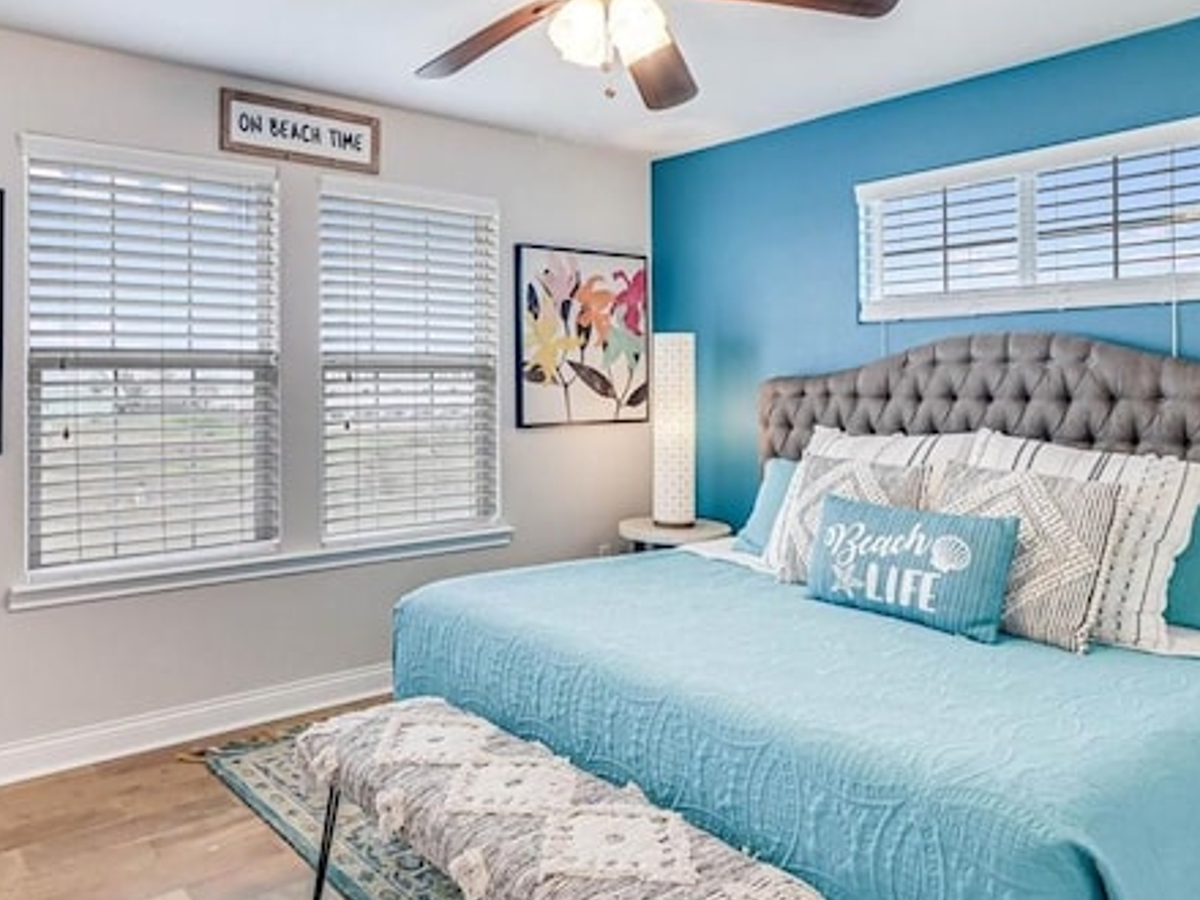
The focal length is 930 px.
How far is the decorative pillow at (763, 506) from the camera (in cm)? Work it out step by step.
Edges: (784, 457), (746, 553)
True size: about 39.1 cm
Apparent size = sqrt((784 - 746)^2 + (553 - 457)^2) = 103 px
Depth = focal length * true size / apparent size = 930 * 39.1 / 103 = 353.0 cm
